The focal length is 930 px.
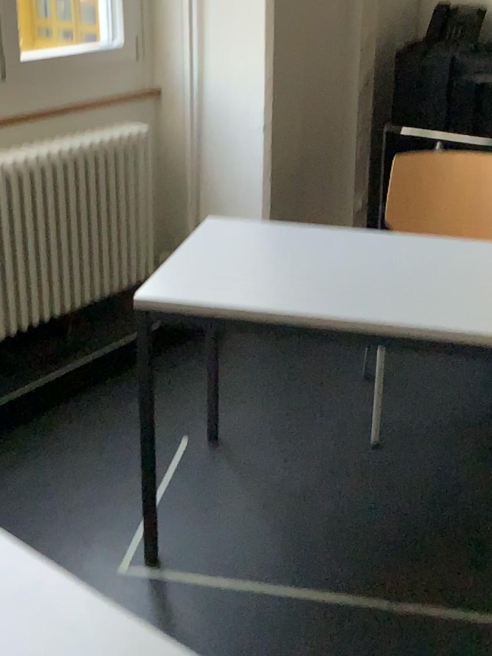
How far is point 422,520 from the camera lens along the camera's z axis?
8.41ft

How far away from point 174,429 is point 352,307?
105 centimetres

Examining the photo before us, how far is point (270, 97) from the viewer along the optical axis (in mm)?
3318

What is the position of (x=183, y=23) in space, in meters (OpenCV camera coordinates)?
(-0.24, -1.15, 3.43)

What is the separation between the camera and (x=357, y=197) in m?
3.87

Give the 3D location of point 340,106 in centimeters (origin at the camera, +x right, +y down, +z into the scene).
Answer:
(38, -89, 364)

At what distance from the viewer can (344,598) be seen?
2294 millimetres

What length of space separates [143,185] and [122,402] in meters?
0.86

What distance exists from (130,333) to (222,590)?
133 centimetres

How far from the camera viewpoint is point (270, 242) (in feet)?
7.94

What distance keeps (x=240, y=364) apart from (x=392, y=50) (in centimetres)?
152

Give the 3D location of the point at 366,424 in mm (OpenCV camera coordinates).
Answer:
(384, 306, 2989)

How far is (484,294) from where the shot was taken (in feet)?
7.02

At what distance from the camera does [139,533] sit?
2.50 metres

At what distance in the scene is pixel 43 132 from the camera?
124 inches

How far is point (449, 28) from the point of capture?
374cm
